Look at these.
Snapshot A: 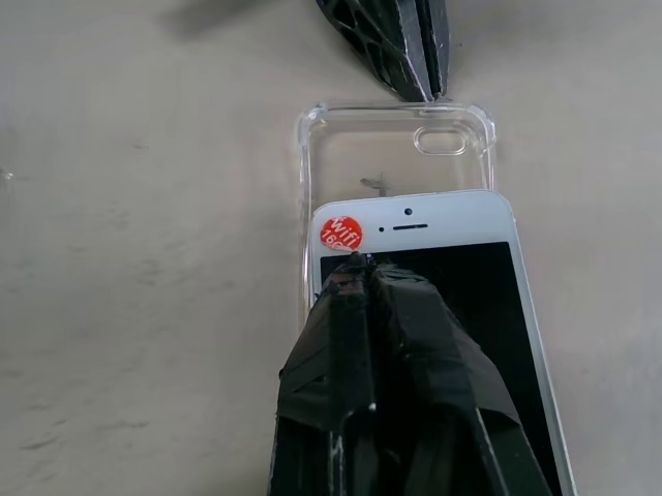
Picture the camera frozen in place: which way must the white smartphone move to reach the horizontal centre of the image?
left
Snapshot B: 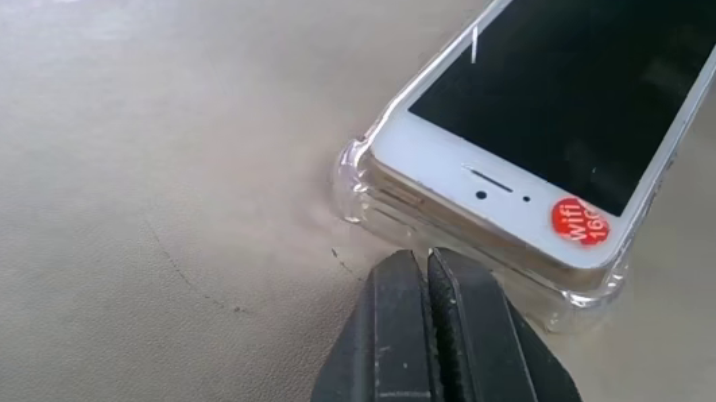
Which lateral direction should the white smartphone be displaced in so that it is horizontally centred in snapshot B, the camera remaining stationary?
left
